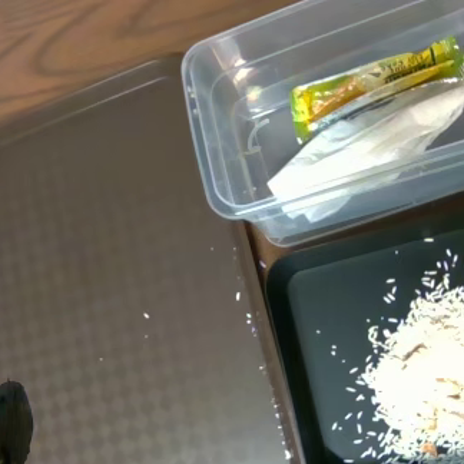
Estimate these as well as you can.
1. In this picture, how far from the camera is the napkin at (374,136) in millimeters? Reply in plain English.
Somewhere near 352 millimetres.
2. What advance is still needed to bring the fingertips level with the yellow-green wrapper at (374,83) in millimeters? Reply in plain English.
The yellow-green wrapper at (374,83): 311 millimetres.
3. What planar nudge makes the fingers point straight at the yellow-green wrapper at (374,83) in millimeters? Reply in plain English.
The offset is 91 millimetres right and 43 millimetres up.
4. How should I move — left/right, up/down — so the gripper aims at the napkin at (374,136) in millimeters? Reply in plain English.
The offset is 89 millimetres right and 7 millimetres up.
